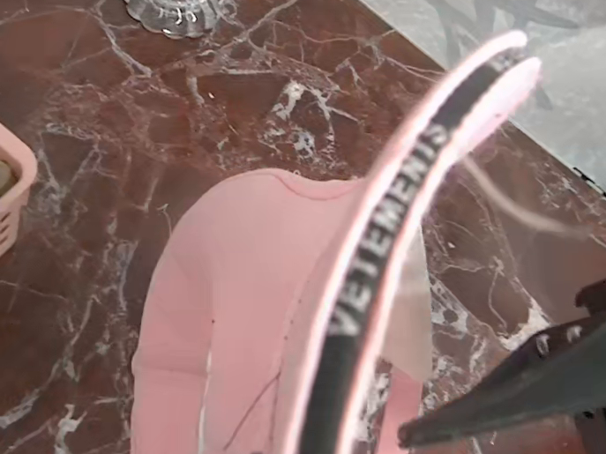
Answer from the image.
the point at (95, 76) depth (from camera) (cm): 49
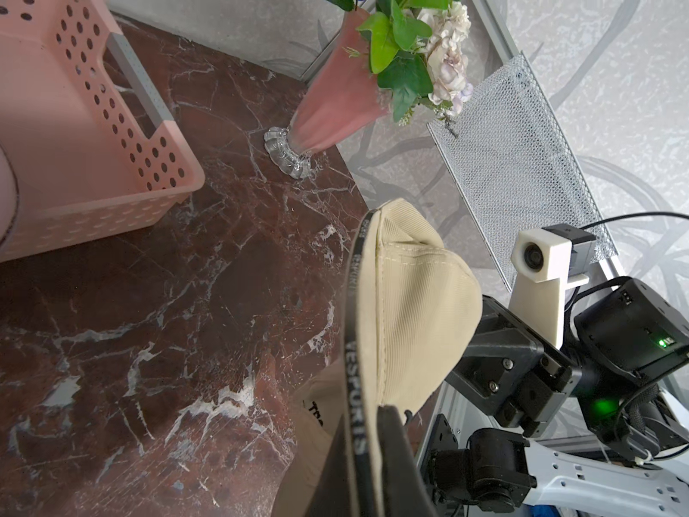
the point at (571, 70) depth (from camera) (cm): 49
